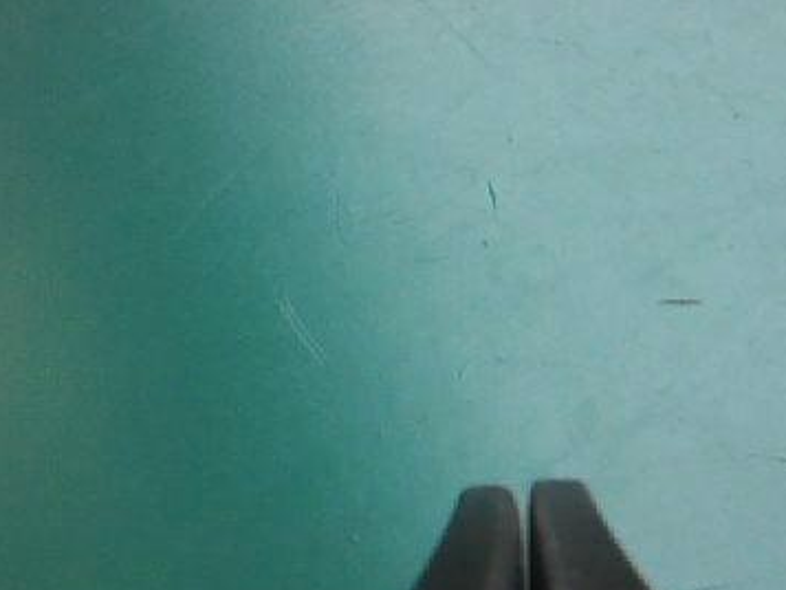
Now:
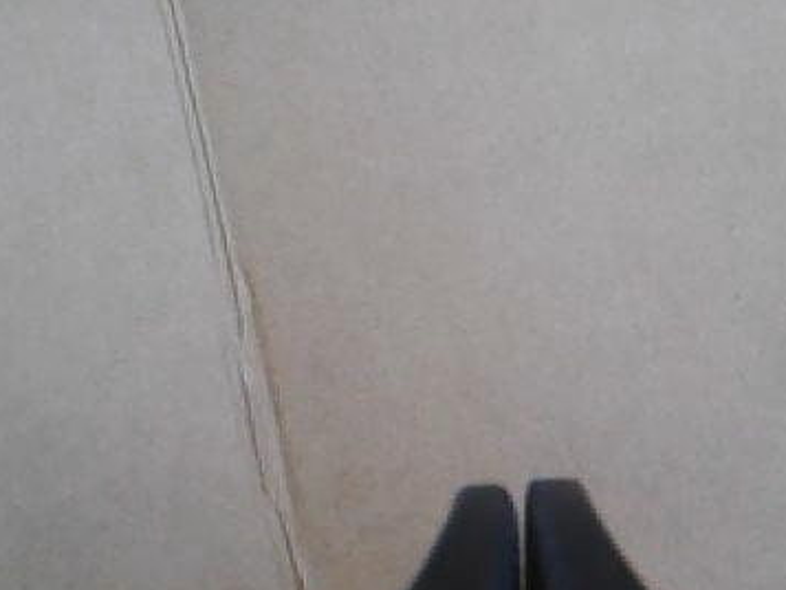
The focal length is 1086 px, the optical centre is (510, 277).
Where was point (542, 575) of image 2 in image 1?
on the gripper
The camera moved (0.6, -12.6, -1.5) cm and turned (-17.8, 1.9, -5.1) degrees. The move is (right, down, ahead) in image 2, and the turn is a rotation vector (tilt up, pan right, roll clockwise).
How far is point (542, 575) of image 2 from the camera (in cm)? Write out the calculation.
Same point in image 1: it moves with the camera, so can't triangulate
Depth ≈ 9.6 cm
